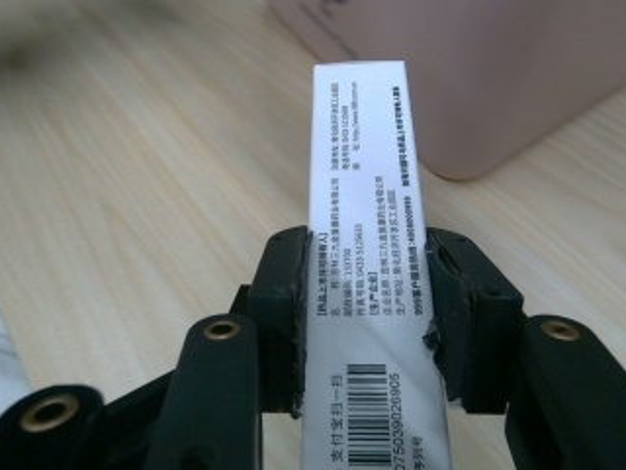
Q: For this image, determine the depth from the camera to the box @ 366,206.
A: 0.104 meters
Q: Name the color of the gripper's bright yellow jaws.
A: The jaws are black, not yellow.
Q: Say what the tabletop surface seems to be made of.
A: Light-colored wood or wood laminate
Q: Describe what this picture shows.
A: A black gripper holds a narrow white carton printed with Chinese text and a barcode above a light wood-grain surface, with a pinkish object behind it.
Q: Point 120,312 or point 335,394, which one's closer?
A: point 335,394
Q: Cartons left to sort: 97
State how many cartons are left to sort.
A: 97 cartons
